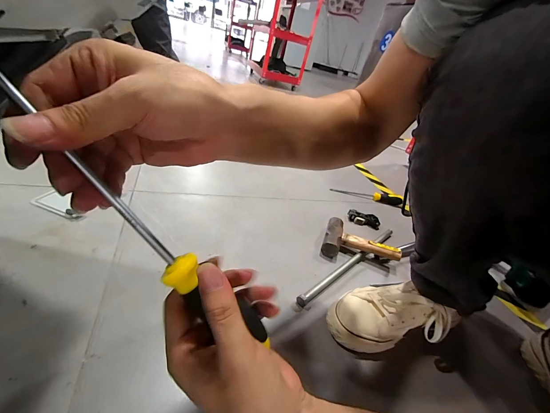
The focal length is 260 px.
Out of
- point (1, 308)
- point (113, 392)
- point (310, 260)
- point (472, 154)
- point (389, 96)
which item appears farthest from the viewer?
point (310, 260)

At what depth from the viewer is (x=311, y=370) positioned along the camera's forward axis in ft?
1.16

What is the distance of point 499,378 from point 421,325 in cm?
17.1

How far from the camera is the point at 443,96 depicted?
190 mm

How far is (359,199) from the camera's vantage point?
0.82m

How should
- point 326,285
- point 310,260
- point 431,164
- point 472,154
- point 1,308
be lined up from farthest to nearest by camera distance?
point 310,260 > point 326,285 > point 1,308 > point 431,164 > point 472,154

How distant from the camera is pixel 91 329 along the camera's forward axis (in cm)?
33.2

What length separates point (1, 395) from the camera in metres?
0.26

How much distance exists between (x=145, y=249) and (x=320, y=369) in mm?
342

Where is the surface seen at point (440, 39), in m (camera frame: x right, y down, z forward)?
(0.132, -0.133, 0.205)

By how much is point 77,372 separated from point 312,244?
1.450ft

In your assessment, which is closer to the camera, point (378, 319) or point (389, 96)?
point (389, 96)

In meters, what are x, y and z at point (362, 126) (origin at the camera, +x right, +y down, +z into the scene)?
(0.102, -0.093, 0.301)

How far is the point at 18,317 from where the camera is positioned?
12.55 inches

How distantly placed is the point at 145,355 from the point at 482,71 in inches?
16.92

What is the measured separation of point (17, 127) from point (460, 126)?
0.26m

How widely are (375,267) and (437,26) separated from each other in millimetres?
470

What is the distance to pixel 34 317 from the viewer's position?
325mm

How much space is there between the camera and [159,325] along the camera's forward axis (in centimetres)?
35.0

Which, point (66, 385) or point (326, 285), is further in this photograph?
point (326, 285)

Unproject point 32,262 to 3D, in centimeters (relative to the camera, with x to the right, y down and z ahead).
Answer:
(-36.9, 8.5, 39.3)

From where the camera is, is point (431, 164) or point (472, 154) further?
point (431, 164)

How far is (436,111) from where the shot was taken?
0.644 feet
